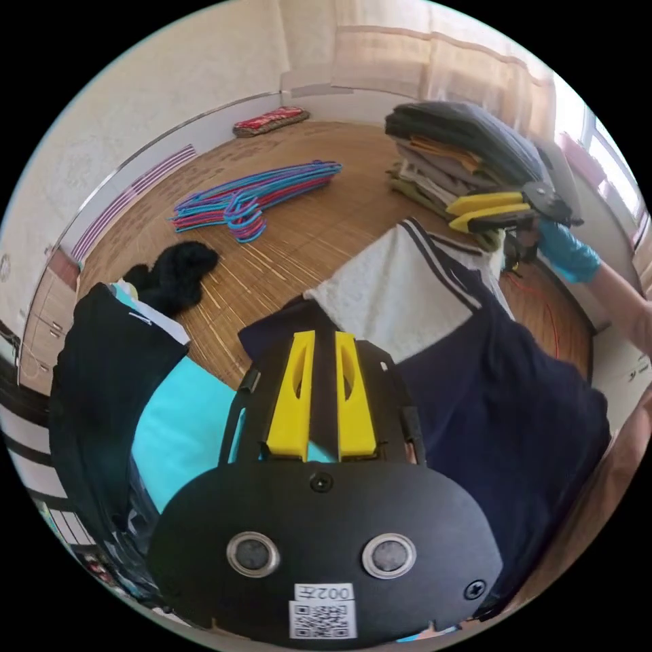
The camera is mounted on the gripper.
> From where this photo was taken, how far away is the point at (x=262, y=251), in mm?
336
> From where this photo was taken, how far away is the point at (x=174, y=360), in mm?
213
> From where this photo was taken, how far away is the point at (x=217, y=299), in mm?
297
